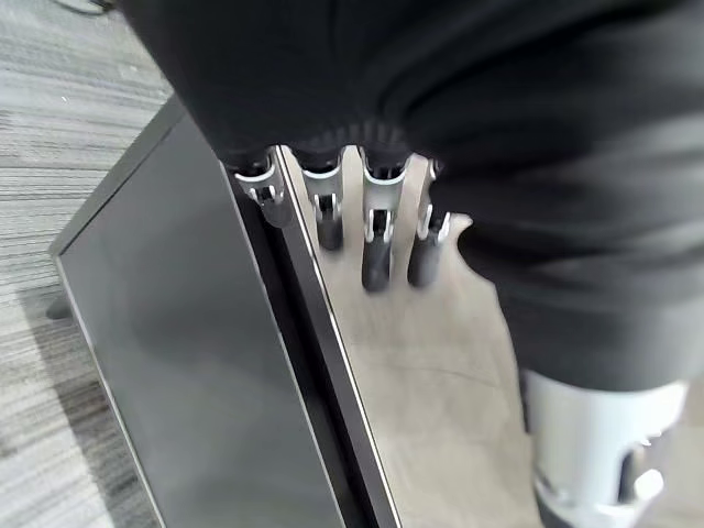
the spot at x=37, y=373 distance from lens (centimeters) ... 54.0
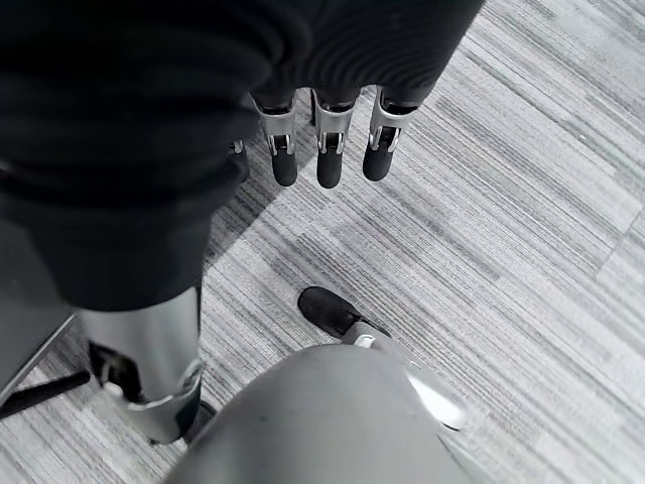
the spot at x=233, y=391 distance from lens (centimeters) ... 56.3
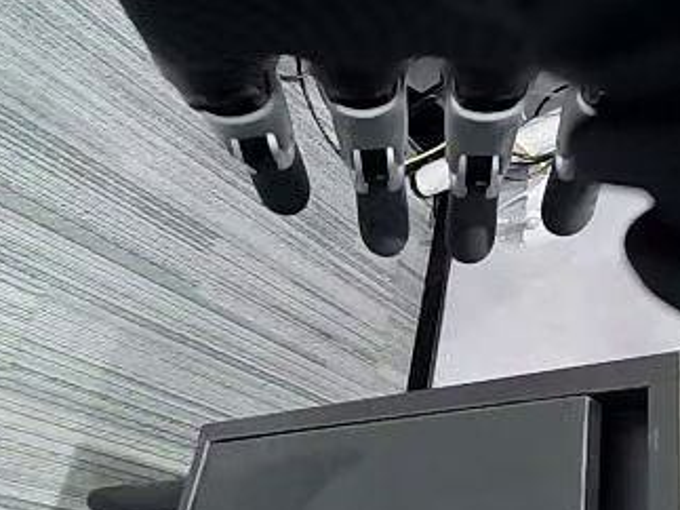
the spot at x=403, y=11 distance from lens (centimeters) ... 8.0
